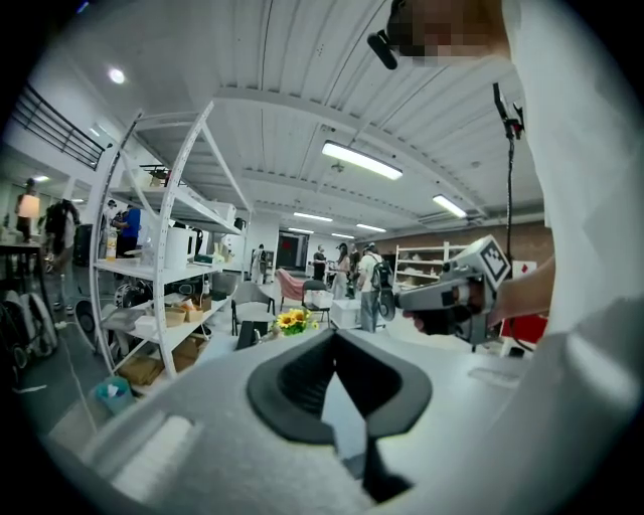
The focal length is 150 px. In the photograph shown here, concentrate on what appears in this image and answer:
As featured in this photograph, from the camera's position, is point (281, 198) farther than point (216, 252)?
Yes

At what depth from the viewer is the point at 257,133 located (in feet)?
5.70

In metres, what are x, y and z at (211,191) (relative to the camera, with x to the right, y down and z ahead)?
(-1.434, -0.779, 1.493)

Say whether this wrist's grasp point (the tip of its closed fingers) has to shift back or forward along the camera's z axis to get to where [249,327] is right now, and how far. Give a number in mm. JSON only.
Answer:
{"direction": "forward", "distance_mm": 479}

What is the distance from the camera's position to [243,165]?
101.04 inches

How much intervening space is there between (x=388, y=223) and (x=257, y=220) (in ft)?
14.42

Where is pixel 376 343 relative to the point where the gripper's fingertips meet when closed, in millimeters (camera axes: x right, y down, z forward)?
(20, 0, -29)

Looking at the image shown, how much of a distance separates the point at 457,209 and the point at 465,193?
0.39 meters

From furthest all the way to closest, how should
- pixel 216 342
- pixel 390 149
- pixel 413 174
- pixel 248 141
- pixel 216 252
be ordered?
pixel 413 174
pixel 248 141
pixel 390 149
pixel 216 252
pixel 216 342

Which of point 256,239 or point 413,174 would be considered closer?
point 413,174

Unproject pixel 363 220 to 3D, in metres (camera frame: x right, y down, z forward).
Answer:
(1.174, -1.200, 5.095)

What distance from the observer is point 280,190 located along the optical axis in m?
3.69

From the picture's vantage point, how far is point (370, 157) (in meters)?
1.72

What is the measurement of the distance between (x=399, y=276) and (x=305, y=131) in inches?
193.09

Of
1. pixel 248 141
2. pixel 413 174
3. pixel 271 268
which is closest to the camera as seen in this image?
pixel 248 141

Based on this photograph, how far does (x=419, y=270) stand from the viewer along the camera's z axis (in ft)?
14.56

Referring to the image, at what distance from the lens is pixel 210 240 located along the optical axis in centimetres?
211.2

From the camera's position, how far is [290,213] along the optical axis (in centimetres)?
463.1

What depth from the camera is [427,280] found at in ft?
13.63

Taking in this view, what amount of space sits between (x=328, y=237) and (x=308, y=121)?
379.3 cm

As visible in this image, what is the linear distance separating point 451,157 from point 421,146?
0.55m

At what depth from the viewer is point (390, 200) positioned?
12.034ft

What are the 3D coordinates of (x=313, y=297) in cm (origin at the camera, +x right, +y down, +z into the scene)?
(-27.2, 70.1, 247.6)

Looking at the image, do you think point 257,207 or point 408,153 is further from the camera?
point 257,207

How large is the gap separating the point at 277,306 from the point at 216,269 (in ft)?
7.59

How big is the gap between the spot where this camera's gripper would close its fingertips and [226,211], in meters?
1.76

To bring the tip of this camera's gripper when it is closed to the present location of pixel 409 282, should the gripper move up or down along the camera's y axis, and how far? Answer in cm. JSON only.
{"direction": "down", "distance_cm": 83.1}
